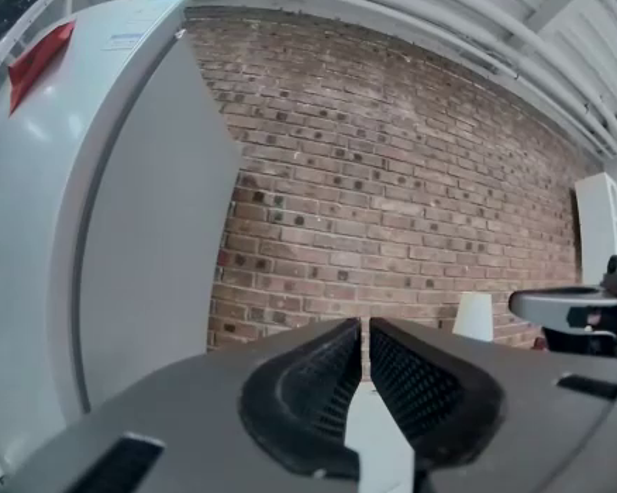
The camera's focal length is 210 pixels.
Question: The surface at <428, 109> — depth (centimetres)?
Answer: 80.3 centimetres

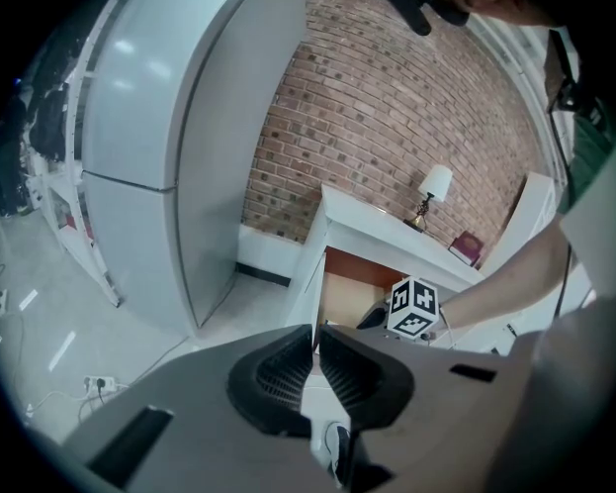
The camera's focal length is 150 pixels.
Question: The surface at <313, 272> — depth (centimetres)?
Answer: 40.1 centimetres

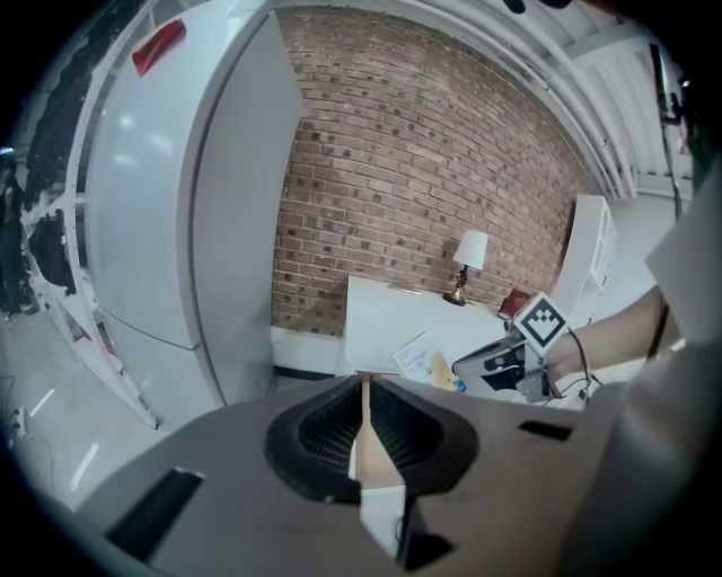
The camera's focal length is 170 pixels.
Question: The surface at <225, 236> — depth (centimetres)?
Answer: 34.9 centimetres

